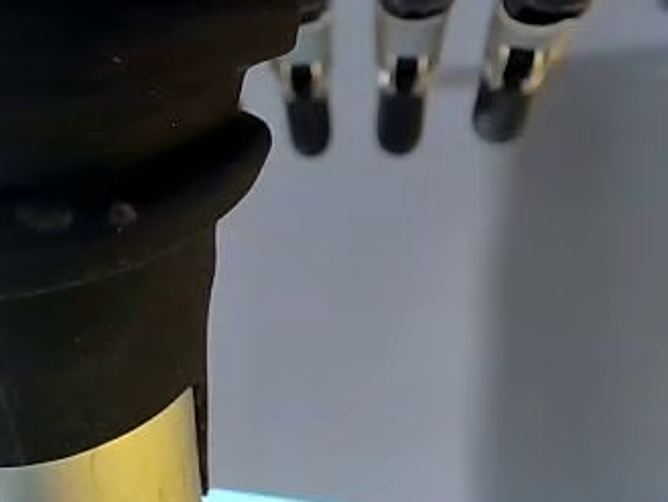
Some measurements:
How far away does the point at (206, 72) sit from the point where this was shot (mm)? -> 64 mm.
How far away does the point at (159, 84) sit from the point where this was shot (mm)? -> 59 mm.
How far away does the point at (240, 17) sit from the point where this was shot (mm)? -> 63 mm.
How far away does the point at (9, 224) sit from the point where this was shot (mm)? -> 61 mm.
